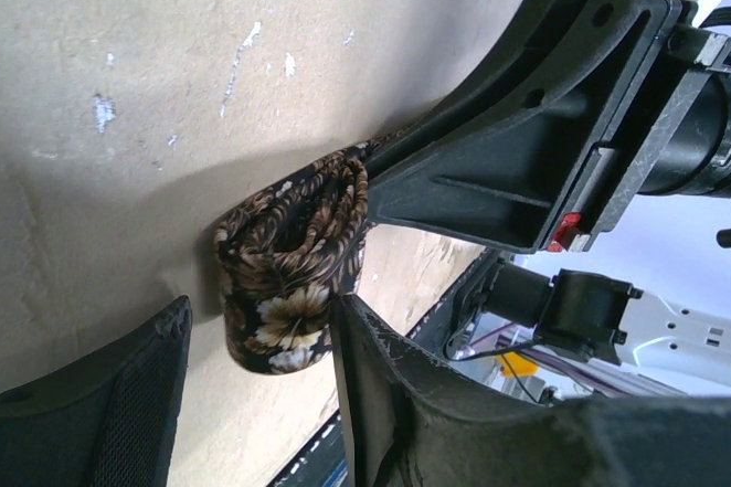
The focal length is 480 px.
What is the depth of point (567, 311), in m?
0.48
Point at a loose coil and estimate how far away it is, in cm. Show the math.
Pixel: (296, 243)
Edge pixels: (216, 229), (361, 263)
Span in pixels = sqrt((361 - 216)^2 + (263 - 229)^2) = 149 px
True span ≈ 5.0 cm
Distance from the camera = focal length * true span / span in pixels = 480 * 5.0 / 149 = 16.1 cm
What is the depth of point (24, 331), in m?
0.12
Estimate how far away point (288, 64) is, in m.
0.16
